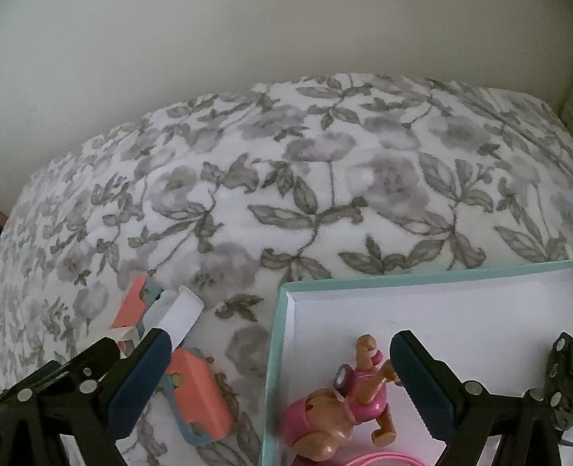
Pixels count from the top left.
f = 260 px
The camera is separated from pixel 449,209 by 189 mm.
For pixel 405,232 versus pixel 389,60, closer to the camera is pixel 405,232.
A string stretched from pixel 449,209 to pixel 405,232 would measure 48 mm.
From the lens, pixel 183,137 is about 317 mm away.
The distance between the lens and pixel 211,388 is 146 mm.
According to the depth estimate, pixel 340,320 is 166 mm from the camera.
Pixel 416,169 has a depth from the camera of 206 mm.
